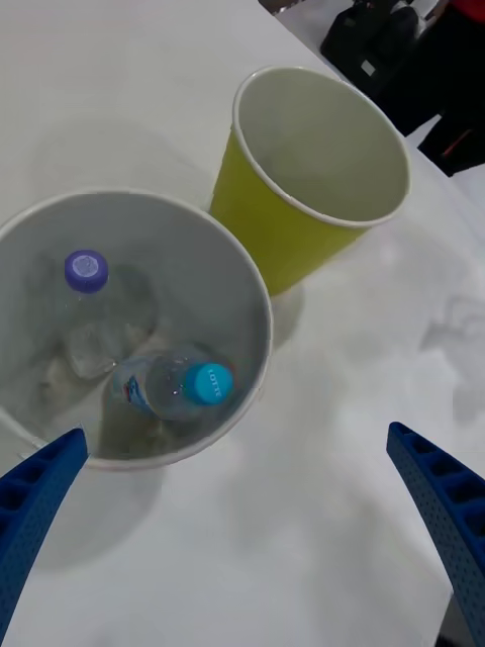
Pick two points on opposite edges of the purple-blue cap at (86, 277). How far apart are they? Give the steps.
Real size ≈ 3.2 cm
Edges: (86, 250), (86, 293)
Size in the image = 293 - 250 = 43 px
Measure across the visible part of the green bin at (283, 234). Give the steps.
Real size ≈ 18.8 cm
Edges: (241, 87), (353, 240)
Size in the image = √((353 - 241)² + (240 - 87)²) = 190 px
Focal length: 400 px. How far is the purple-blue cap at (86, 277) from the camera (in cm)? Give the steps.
Distance from the camera = focal length × real size / size in the image = 400 × 3.2 / 43 = 29.8 cm
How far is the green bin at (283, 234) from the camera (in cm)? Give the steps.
Distance from the camera = focal length × real size / size in the image = 400 × 18.8 / 190 = 39.6 cm
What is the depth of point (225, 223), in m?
0.473
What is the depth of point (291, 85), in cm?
44.7
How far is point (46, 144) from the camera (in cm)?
55.8
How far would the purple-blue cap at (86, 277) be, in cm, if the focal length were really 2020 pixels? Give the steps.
Distance from the camera = focal length × real size / size in the image = 2020 × 3.2 / 43 = 150.3 cm
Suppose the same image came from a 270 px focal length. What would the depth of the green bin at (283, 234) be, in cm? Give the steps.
Distance from the camera = focal length × real size / size in the image = 270 × 18.8 / 190 = 26.7 cm
